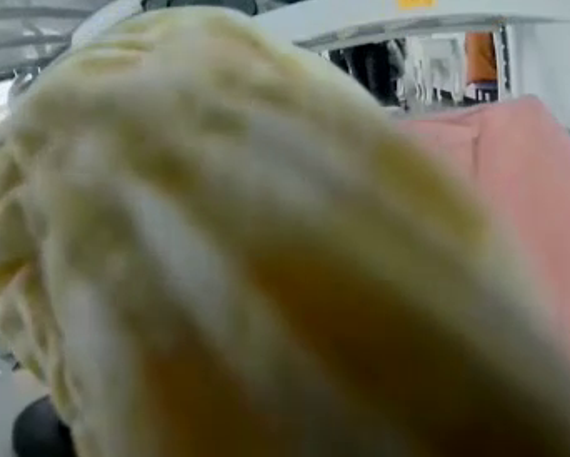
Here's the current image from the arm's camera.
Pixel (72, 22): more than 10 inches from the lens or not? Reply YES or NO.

YES

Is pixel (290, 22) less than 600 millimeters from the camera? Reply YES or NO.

YES

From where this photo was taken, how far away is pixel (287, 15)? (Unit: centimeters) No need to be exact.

30

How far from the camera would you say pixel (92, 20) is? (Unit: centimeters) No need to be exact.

40

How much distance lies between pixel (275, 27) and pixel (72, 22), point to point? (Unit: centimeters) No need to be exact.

96

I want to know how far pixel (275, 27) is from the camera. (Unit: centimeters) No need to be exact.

31

